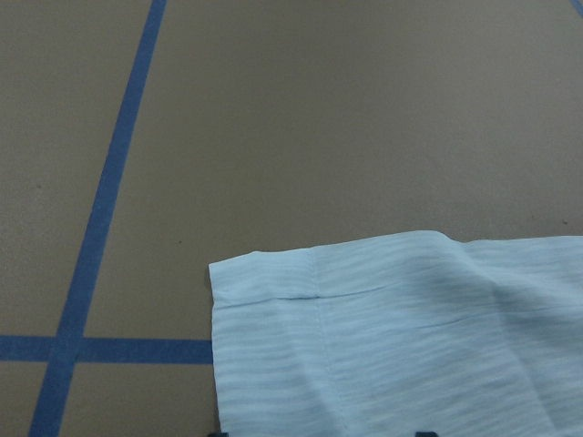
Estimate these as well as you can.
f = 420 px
- Is the spot at (168, 177) less than 3.9in out from the lens?
- Nope
- Identify the one closer to the camera: the spot at (457, 306) or the spot at (431, 152).
- The spot at (457, 306)
- Depth reading at the spot at (472, 389)?
- Approximately 7.2in
- Looking at this photo, what's the depth of the spot at (439, 155)?
- Approximately 10.5in
- distance camera the spot at (554, 187)
- Approximately 10.5in
- In this picture, how far from the camera is the spot at (308, 292)?
- Approximately 7.7in
- Estimate how far the spot at (439, 155) lies from the spot at (554, 187) in the physical scene.
- Approximately 3.0in
- distance the spot at (168, 177) and the spot at (457, 306)
- Approximately 6.2in
